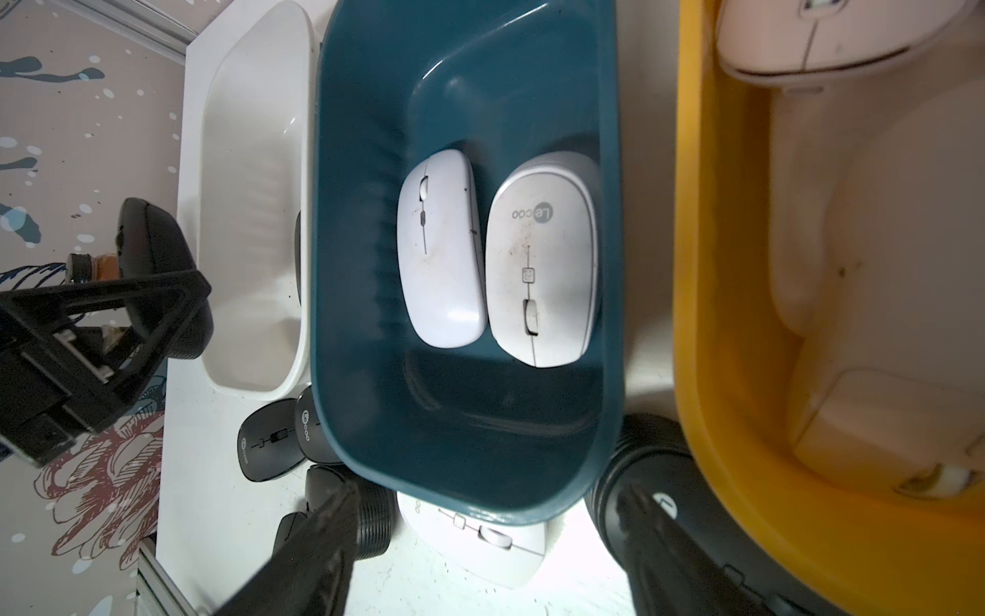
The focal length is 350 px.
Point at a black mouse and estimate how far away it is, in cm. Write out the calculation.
Pixel: (313, 439)
Endpoints: (298, 399), (324, 463)
Apparent size = √((324 − 298)² + (463 − 399)²) = 69 px
Actual size ≈ 4.9 cm
Distance = focal length × actual size / apparent size = 350 × 4.9 / 69 = 24.9 cm
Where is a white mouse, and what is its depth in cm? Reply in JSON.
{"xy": [439, 251], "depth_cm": 19.4}
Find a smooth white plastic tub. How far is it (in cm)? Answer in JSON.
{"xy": [258, 127], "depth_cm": 31.4}
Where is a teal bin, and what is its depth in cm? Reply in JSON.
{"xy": [473, 430], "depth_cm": 19.4}
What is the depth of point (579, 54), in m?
0.178
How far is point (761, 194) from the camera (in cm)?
12.5
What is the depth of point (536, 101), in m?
0.191
